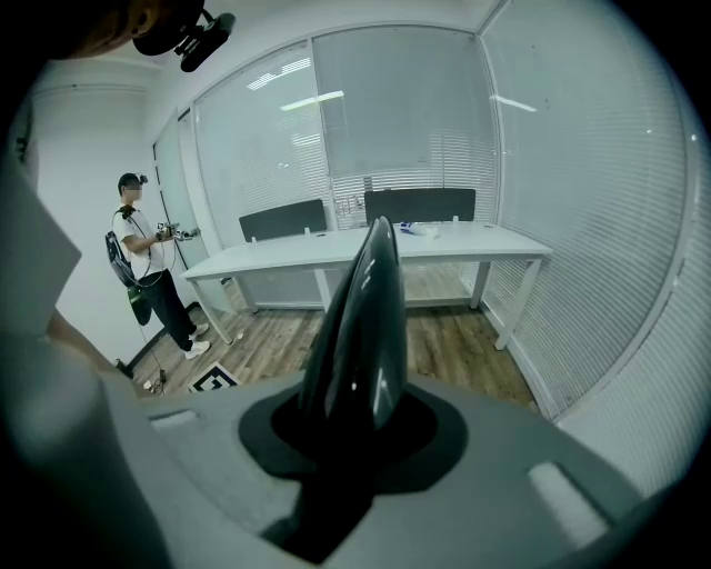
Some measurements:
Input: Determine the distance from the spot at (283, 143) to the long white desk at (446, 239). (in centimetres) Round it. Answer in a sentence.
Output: Measured in 3D, the distance from the spot at (283, 143) to the long white desk at (446, 239) is 128 centimetres.
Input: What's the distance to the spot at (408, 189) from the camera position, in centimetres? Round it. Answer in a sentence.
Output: The spot at (408, 189) is at a depth of 100 centimetres.
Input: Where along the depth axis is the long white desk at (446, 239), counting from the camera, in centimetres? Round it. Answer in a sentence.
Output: Judging by eye, the long white desk at (446, 239) is 75 centimetres from the camera.
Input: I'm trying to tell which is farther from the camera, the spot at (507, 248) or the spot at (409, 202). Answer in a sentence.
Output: Between the spot at (507, 248) and the spot at (409, 202), the object deeper in the scene is the spot at (409, 202).
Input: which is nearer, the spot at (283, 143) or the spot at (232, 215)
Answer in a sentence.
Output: Between the spot at (283, 143) and the spot at (232, 215), the lens is nearest to the spot at (283, 143).
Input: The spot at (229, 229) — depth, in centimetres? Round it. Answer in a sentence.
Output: In this image, the depth of the spot at (229, 229) is roughly 131 centimetres.
